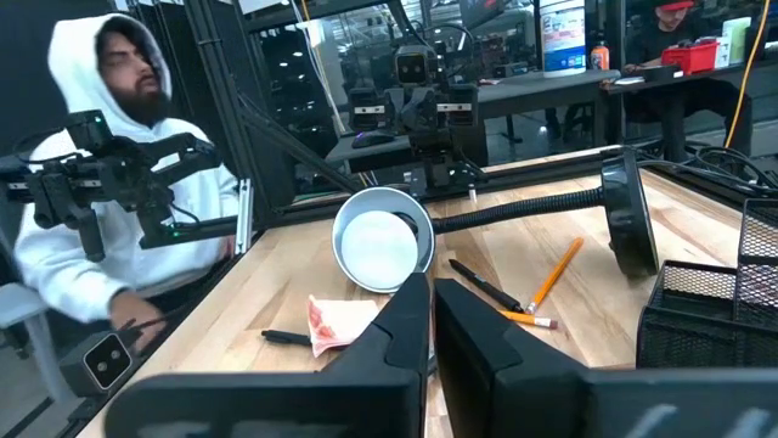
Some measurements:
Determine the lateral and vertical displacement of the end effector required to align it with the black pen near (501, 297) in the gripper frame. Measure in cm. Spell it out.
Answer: Ten centimetres to the right, then seventeen centimetres down.
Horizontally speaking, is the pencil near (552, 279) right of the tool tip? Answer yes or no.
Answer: Yes.
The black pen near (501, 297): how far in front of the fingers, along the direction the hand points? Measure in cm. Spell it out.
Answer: Twenty-six centimetres.
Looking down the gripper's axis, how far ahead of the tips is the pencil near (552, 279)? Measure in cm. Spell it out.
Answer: Twenty-eight centimetres.
